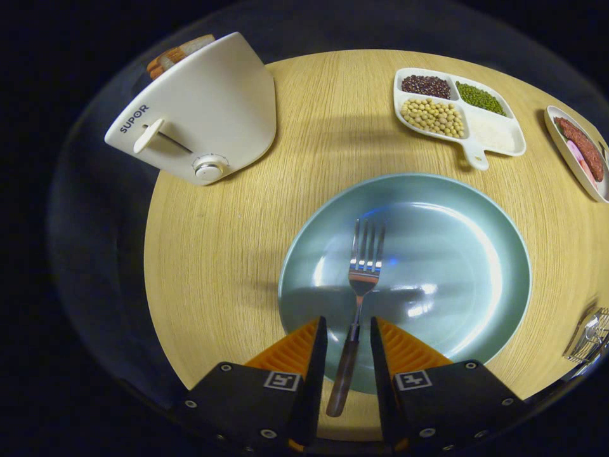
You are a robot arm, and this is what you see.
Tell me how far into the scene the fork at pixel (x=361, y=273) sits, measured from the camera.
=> 6.1 inches
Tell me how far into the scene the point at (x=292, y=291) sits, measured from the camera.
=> 6.0 inches
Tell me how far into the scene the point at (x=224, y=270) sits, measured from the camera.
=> 8.1 inches
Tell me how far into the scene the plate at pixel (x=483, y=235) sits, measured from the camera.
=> 4.8 inches
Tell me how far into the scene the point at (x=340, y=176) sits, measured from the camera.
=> 7.3 inches
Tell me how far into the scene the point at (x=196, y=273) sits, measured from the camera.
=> 8.7 inches
